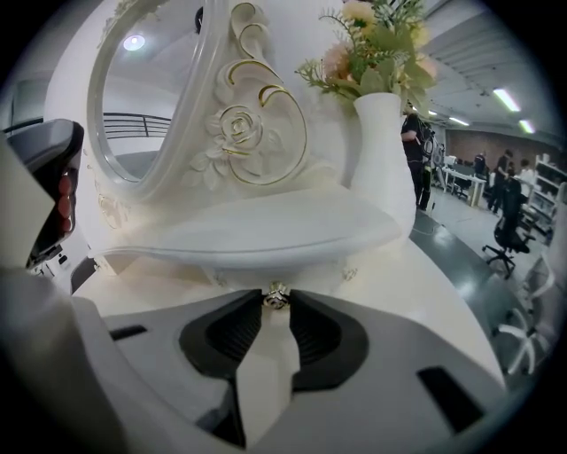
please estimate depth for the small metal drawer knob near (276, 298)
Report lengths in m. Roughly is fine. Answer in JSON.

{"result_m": 0.10}

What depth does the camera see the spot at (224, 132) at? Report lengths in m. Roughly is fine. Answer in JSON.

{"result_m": 0.15}

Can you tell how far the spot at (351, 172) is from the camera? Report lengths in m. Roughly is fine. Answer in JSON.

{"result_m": 0.17}

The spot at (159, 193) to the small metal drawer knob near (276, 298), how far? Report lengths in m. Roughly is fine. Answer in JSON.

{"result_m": 0.29}

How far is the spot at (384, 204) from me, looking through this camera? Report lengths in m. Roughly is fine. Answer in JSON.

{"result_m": 0.14}

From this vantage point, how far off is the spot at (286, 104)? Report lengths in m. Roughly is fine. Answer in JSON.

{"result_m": 0.13}

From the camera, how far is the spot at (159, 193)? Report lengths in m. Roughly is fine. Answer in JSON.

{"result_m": 0.21}

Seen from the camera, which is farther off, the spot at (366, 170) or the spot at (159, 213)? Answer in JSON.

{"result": "spot at (159, 213)"}

